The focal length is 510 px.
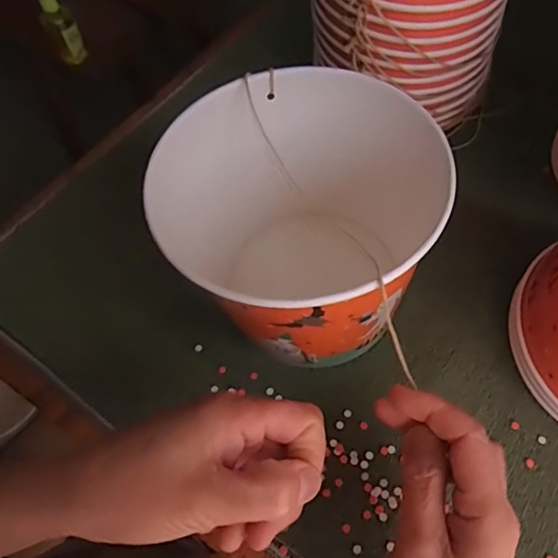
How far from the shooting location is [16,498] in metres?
0.222

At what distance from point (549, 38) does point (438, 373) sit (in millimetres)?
666

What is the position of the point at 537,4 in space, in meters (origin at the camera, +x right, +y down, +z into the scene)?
(0.392, -0.413, 0.752)

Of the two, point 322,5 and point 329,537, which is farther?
point 322,5

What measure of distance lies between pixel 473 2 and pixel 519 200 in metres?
0.167

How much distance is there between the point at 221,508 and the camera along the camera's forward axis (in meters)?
0.206

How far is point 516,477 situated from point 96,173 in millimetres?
443

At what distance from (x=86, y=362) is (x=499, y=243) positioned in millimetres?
437

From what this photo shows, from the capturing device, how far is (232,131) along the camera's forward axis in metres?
0.342

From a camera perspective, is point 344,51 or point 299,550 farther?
point 344,51

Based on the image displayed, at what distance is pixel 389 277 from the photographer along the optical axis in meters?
0.246

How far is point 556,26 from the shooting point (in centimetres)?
74.8

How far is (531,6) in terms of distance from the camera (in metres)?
0.758

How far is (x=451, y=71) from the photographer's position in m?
0.419

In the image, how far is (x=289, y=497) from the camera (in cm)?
20.5

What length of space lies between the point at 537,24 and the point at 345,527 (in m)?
0.793

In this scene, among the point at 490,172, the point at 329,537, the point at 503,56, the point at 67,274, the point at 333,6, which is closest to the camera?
the point at 329,537

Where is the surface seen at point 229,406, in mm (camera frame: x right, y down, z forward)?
(-20, 56, 221)

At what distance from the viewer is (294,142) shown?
35.7 cm

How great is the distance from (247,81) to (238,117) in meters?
0.025

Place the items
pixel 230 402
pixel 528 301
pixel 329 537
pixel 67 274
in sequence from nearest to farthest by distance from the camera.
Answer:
pixel 230 402 < pixel 329 537 < pixel 528 301 < pixel 67 274

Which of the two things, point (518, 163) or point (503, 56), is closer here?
point (518, 163)

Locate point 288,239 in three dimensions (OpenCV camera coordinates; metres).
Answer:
(0.010, -0.032, 0.427)
